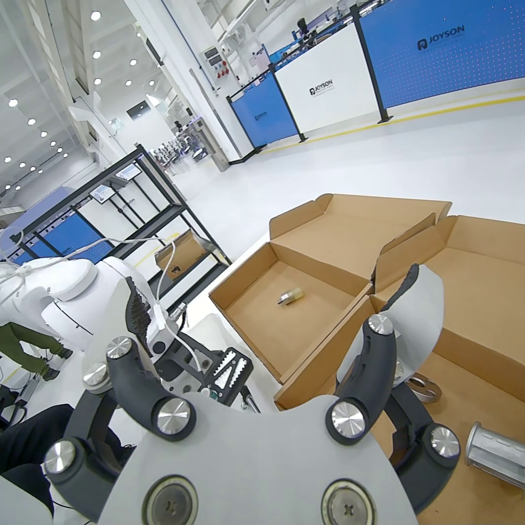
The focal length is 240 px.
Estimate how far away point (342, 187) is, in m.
2.12
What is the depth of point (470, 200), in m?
1.29
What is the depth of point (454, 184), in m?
1.44
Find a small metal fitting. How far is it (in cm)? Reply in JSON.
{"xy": [291, 296], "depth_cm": 51.6}
